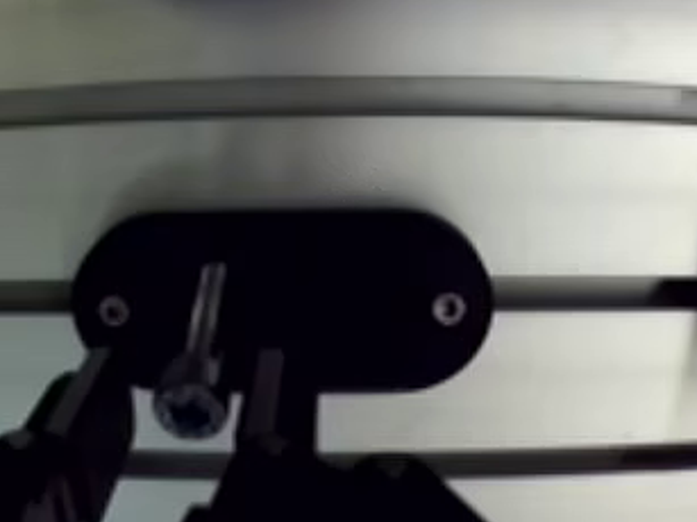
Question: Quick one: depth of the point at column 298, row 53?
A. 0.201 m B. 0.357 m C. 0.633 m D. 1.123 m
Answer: A

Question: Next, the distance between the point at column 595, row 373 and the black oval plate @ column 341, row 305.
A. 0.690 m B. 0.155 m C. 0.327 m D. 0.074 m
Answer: D

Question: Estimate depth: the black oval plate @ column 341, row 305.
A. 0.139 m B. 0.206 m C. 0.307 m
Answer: B

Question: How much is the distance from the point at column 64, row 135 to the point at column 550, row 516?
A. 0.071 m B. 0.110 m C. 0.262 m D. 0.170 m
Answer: D

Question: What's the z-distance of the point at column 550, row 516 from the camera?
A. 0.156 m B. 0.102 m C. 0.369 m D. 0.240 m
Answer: D

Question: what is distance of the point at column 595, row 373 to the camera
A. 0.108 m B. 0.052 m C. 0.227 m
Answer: C

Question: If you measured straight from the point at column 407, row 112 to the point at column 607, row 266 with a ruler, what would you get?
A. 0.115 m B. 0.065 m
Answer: B

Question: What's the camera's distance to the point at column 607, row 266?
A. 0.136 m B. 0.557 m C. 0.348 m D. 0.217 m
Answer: D

